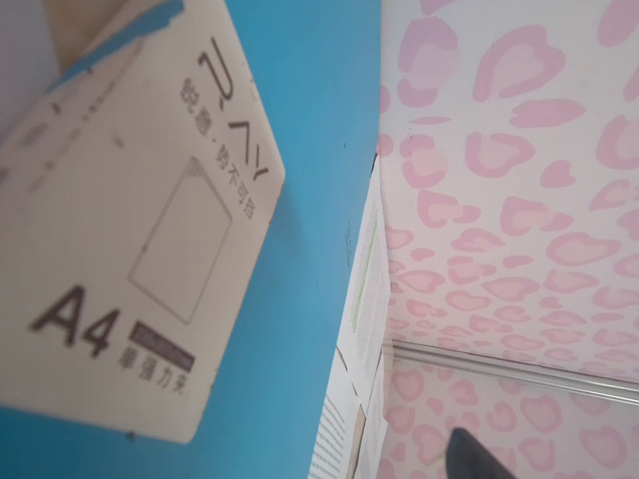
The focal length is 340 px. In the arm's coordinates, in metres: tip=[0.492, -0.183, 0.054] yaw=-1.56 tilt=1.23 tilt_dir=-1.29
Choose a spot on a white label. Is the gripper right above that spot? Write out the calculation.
White label: pixel (61, 300)
Going straight down, the gripper lands at: (232, 430)
Offset right in the picture: about -0.044 m
Offset up in the picture: about 0.053 m
Picture right, in the arm's axes = (cos(yaw), sin(yaw)) = (cos(-1.56), sin(-1.56)) = (0.011, -1.000)
Picture up, in the arm's axes = (-sin(yaw), cos(yaw)) = (1.000, 0.011)
Move = offset right * picture right + offset up * picture up = -0.044 * (0.011, -1.000) + 0.053 * (1.000, 0.011) = (0.053, 0.045) m
New position = tip + move = (0.492, -0.183) + (0.053, 0.045) = (0.545, -0.138) m
Length of the move = sqrt(0.053^2 + 0.045^2) = 0.070 m
Lined up (within 0.02 m)? 0.070 >= 0.02, so no
